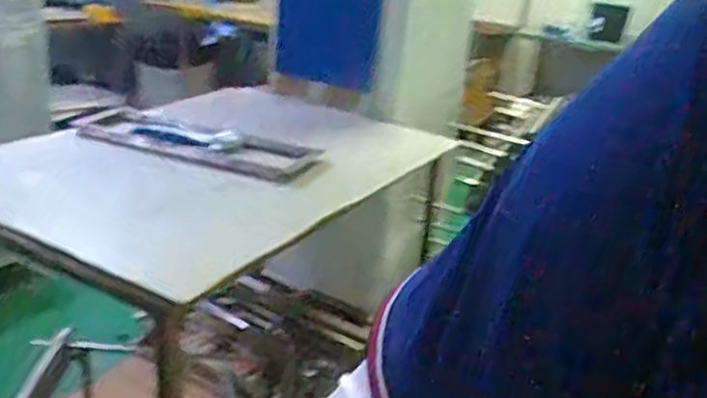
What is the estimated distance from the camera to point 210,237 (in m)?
1.55

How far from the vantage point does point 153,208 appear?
149.3 centimetres

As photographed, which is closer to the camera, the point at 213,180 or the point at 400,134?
the point at 213,180

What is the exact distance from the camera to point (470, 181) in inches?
72.22

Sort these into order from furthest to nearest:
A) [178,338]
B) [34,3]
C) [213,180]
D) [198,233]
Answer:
[34,3] > [178,338] > [198,233] > [213,180]

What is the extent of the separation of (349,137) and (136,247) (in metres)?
0.55

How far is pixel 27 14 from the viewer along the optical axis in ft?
7.43

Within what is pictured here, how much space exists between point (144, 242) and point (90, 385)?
1.154 ft

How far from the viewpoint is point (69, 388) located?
156.8cm

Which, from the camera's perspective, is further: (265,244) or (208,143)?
(265,244)

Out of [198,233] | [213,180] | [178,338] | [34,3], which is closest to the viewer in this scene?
[213,180]

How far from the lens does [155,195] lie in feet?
4.80

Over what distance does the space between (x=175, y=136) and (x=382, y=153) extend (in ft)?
1.54

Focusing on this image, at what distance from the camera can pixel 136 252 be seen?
1.58 metres

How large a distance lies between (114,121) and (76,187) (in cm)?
16.3

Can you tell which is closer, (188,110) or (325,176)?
(325,176)

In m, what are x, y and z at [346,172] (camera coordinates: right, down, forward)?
(-0.016, -0.059, 1.528)

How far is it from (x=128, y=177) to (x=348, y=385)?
4.027ft

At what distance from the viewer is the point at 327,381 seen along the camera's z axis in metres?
1.70

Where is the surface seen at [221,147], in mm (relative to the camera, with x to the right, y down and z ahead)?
(-269, -105, 1406)

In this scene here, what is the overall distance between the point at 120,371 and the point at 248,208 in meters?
0.52

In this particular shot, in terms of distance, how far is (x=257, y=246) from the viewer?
154.4cm

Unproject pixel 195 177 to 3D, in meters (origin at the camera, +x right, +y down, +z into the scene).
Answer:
(-0.322, -0.044, 1.405)
